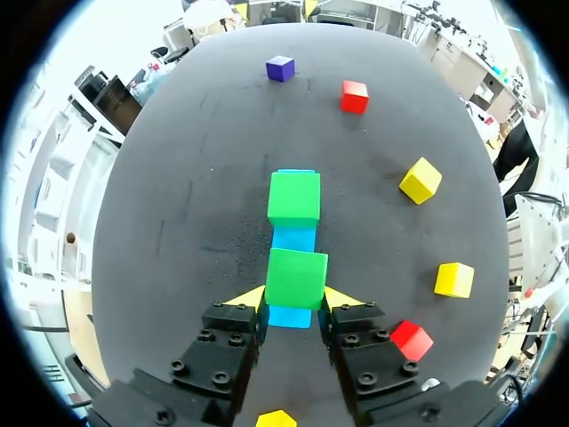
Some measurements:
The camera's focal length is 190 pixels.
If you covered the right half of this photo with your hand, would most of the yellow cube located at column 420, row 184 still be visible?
No.
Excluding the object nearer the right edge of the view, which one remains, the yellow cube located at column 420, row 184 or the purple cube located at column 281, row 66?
The purple cube.
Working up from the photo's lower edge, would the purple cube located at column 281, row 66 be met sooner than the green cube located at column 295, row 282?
No.
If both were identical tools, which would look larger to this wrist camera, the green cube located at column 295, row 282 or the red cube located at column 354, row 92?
The green cube.
